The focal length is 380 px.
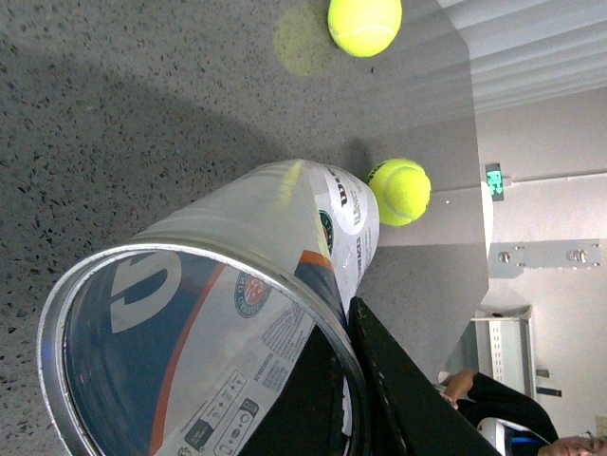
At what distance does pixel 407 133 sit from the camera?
542 millimetres

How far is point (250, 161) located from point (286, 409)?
209 mm

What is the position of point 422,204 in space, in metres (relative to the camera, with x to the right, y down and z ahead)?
(0.116, -0.028, 0.367)

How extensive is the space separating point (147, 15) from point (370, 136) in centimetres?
28.2

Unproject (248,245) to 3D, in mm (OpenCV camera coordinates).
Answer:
(-11, 3, 79)

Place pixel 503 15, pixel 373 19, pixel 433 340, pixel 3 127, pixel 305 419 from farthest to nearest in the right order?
pixel 503 15 > pixel 433 340 > pixel 373 19 > pixel 3 127 > pixel 305 419

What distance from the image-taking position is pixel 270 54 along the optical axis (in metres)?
0.279

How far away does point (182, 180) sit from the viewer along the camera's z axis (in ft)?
0.676

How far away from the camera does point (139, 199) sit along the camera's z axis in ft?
0.603

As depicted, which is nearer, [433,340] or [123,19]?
[123,19]

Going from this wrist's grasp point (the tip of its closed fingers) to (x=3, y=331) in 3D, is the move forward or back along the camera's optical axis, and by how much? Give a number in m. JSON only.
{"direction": "forward", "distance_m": 0.034}

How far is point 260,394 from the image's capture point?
128mm

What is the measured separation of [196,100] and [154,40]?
3.6 cm

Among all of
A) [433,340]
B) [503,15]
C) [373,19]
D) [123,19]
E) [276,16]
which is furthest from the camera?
[503,15]

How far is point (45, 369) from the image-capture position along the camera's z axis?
0.091 meters

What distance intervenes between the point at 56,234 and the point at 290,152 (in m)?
0.180

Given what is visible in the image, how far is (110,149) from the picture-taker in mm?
172

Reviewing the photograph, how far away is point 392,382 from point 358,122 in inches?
14.40

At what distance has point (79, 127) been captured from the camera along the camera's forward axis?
161 mm

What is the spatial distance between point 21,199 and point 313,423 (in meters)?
0.142

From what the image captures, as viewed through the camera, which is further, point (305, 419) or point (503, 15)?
point (503, 15)

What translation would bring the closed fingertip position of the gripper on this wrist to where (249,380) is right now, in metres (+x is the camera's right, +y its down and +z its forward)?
(-0.027, 0.030, 0.030)

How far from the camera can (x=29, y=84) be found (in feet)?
0.479

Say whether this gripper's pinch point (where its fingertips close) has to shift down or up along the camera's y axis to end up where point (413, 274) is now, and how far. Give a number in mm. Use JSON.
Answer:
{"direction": "down", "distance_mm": 36}

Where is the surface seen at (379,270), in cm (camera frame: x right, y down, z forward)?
(8.7, 4.2, 43.1)

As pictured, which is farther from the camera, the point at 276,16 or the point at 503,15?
the point at 503,15

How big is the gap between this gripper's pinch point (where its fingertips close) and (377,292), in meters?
0.335
